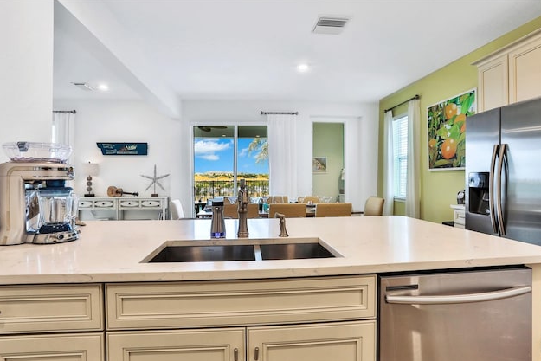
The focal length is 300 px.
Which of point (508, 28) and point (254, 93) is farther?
point (254, 93)

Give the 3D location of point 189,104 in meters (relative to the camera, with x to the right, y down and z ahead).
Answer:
(-1.54, -1.46, 5.68)

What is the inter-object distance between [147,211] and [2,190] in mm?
4760

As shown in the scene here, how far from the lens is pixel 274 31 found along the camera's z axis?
3.01 m

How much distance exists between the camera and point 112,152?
562 centimetres

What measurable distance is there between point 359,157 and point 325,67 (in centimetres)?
253

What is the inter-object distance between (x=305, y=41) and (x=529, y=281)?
2.91 meters

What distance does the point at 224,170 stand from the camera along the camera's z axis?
5.92 metres

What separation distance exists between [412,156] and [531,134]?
2.68 meters

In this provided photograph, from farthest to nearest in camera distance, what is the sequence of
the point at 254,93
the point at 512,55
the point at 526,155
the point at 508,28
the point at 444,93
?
the point at 254,93 > the point at 444,93 > the point at 508,28 > the point at 512,55 > the point at 526,155

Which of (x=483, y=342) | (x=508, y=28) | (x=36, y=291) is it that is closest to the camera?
(x=36, y=291)

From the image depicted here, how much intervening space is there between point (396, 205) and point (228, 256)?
15.2ft

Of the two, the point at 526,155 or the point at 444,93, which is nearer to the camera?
the point at 526,155

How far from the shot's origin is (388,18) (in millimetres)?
2785

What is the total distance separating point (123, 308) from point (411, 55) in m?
3.99

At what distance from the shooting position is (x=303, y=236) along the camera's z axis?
144cm

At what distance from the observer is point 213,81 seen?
4586 millimetres

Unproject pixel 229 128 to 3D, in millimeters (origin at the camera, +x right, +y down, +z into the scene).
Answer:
(-806, -1028, 5874)

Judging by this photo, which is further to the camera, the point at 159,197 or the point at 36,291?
the point at 159,197

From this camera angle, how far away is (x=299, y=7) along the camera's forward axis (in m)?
2.59

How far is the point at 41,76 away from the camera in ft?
5.30

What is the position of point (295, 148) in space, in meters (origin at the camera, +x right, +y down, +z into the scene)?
(0.48, -0.62, 5.74)

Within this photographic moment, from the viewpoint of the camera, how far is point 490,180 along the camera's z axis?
2.26 m
